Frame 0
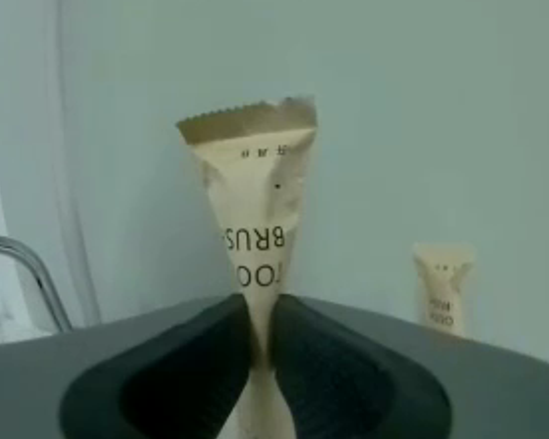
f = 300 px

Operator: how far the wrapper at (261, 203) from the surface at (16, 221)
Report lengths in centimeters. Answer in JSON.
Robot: {"result_cm": 63.3}
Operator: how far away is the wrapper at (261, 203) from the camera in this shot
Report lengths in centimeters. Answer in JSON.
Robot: {"result_cm": 10.5}
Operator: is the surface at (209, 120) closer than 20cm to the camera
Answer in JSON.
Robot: {"result": true}
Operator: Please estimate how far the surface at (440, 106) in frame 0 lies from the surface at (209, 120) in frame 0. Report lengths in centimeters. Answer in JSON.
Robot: {"result_cm": 32.8}
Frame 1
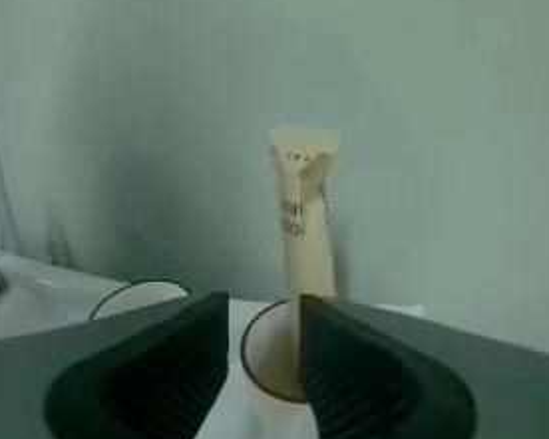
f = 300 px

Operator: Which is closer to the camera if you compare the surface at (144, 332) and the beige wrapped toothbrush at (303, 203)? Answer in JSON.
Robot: {"result": "surface at (144, 332)"}
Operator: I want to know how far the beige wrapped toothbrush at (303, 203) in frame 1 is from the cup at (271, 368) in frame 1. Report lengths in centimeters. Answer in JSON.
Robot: {"result_cm": 9.5}
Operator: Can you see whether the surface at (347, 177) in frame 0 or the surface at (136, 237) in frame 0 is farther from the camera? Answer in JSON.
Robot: {"result": "surface at (136, 237) in frame 0"}
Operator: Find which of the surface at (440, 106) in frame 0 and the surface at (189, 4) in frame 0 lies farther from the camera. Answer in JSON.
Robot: {"result": "surface at (189, 4) in frame 0"}
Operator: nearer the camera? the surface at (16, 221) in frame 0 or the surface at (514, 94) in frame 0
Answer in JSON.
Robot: {"result": "surface at (514, 94) in frame 0"}
